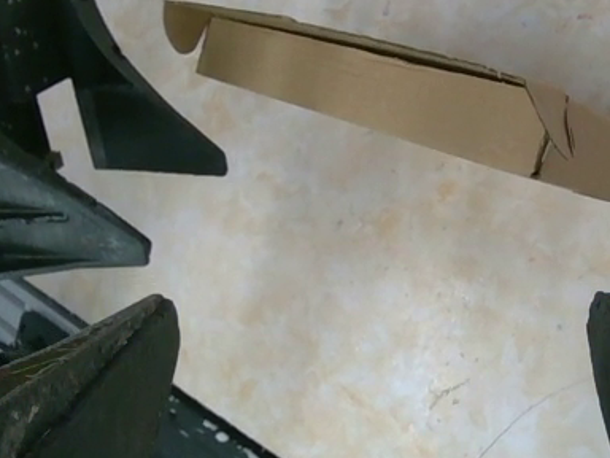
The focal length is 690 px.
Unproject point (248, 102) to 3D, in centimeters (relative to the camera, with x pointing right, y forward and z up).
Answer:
(-4.1, 52.8, 9.6)

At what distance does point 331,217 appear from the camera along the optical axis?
1.521 ft

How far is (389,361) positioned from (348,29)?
22.3 cm

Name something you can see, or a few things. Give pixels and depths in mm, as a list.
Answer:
- paper box (410,104): 263 mm

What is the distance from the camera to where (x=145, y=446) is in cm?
13.6

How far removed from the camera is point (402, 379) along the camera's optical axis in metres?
0.416

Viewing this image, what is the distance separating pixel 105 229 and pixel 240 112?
0.262 meters

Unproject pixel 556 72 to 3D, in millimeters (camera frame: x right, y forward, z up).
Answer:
(138, 360, 86)

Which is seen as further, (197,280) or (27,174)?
(197,280)

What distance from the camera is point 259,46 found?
12.63 inches

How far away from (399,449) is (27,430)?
35.0 cm

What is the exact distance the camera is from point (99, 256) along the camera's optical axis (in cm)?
29.3

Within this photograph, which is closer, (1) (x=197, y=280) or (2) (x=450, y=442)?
(2) (x=450, y=442)

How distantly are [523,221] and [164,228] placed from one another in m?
0.321

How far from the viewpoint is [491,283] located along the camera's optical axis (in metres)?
0.379

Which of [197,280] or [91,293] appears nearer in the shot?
[197,280]

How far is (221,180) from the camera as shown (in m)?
0.542

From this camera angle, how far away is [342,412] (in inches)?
17.56
